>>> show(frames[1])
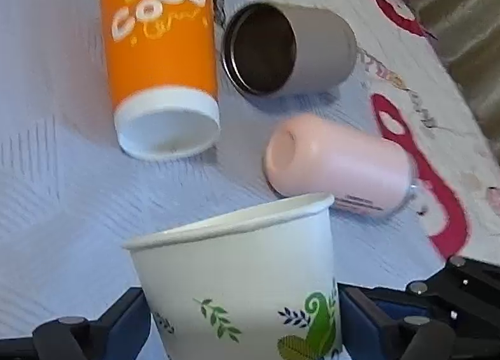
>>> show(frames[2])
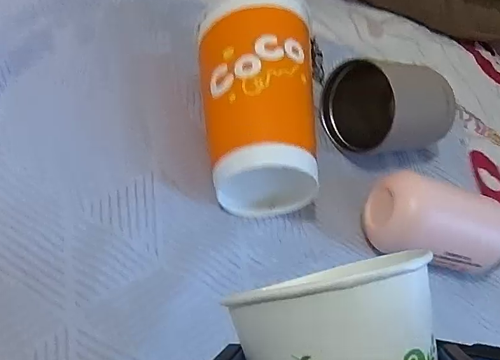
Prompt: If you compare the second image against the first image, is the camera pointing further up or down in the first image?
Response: Down.

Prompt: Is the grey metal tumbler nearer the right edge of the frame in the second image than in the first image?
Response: Yes.

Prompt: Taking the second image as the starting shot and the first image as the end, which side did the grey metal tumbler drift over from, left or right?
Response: Right.

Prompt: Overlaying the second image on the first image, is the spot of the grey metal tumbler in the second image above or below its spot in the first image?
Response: Below.

